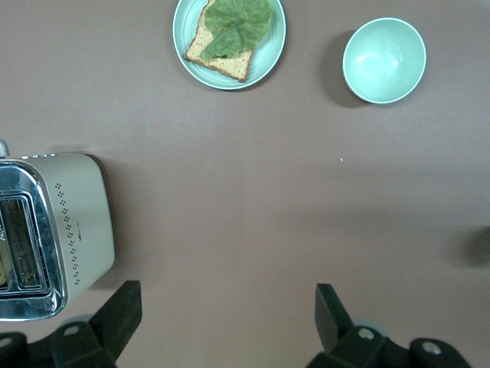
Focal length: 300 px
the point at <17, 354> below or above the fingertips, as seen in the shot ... Below.
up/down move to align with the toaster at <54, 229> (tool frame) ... Down: 2.5 centimeters.
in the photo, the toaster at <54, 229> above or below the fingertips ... Above.
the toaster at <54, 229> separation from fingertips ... 39.0 centimeters.
